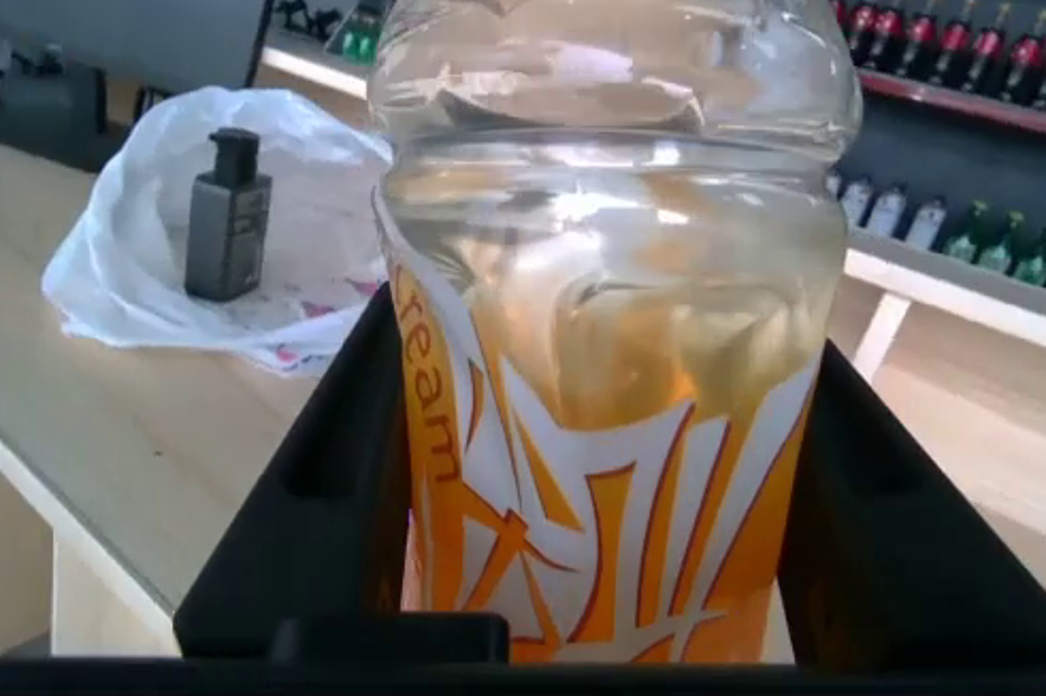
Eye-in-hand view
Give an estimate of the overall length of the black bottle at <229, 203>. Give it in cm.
Approximately 14.8 cm

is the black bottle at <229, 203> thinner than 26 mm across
No

